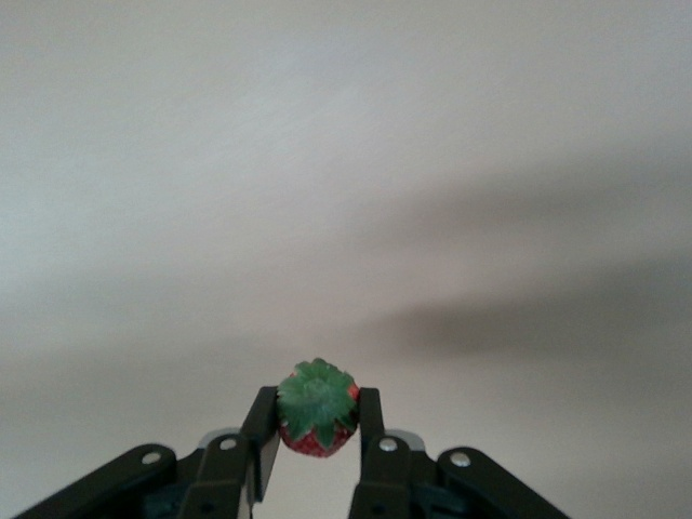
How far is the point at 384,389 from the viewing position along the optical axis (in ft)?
0.887

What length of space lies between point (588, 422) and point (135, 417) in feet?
1.036

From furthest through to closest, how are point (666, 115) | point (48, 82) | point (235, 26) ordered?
point (48, 82), point (235, 26), point (666, 115)

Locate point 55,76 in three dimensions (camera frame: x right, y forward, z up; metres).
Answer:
(-0.186, 0.262, 0.117)

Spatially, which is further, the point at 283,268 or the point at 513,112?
the point at 283,268

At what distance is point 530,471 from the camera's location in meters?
0.264

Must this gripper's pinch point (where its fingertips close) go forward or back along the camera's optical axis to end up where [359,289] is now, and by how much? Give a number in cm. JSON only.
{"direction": "forward", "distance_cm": 9.4}

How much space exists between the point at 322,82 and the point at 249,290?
135 millimetres

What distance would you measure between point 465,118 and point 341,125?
0.068 meters

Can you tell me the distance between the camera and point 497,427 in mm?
261

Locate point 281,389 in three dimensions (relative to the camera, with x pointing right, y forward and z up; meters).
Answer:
(-0.024, 0.151, -0.047)

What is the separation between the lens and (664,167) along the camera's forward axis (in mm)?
210

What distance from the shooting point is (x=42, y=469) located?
35.2 cm

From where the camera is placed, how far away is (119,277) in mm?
290

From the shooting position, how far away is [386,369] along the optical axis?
10.49 inches

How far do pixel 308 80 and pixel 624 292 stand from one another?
21.1 centimetres

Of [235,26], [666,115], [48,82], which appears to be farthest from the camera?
[48,82]

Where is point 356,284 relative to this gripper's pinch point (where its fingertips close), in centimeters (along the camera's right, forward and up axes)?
(1.5, 9.3, 4.5)

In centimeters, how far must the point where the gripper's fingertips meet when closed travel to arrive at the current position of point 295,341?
11.3

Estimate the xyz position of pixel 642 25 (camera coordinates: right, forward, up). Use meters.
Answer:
(0.140, 0.198, 0.112)

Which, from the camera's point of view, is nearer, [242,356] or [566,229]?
[566,229]

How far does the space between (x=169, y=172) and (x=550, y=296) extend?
0.242 metres

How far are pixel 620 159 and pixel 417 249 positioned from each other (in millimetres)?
114

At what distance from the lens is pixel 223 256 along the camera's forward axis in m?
0.270

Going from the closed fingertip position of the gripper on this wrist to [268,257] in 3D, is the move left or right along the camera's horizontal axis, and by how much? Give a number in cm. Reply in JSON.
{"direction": "left", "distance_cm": 4.0}

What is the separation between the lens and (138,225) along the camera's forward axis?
0.907 ft

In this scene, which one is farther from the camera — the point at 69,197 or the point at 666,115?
the point at 69,197
